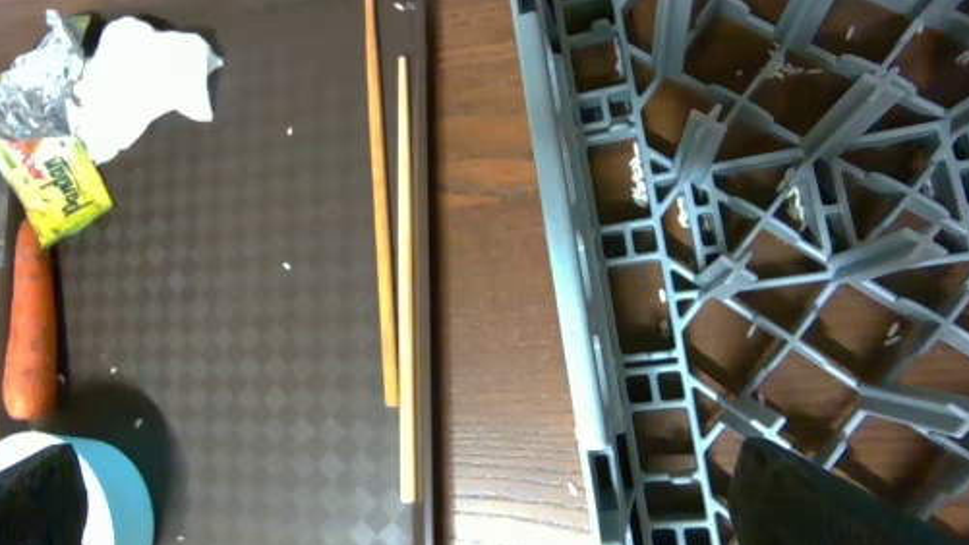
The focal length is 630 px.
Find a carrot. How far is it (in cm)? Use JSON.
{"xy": [28, 383], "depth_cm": 38.5}
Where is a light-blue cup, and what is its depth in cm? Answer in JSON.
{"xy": [118, 532], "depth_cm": 32.9}
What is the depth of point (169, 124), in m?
0.406
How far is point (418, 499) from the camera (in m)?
0.318
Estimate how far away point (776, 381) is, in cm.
27.3
